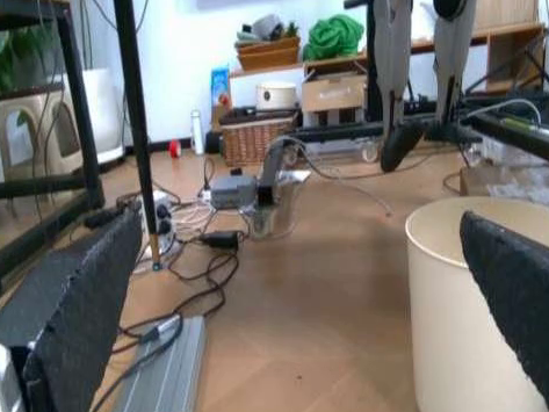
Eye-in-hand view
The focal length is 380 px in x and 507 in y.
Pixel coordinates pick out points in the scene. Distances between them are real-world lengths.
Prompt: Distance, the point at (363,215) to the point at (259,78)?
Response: about 4.0 feet

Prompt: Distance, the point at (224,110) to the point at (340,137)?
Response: about 2.9 feet

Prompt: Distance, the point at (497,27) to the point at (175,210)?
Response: about 6.3 feet

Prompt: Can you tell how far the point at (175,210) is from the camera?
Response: about 5.4 feet

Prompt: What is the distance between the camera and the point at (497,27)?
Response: about 7.1 feet

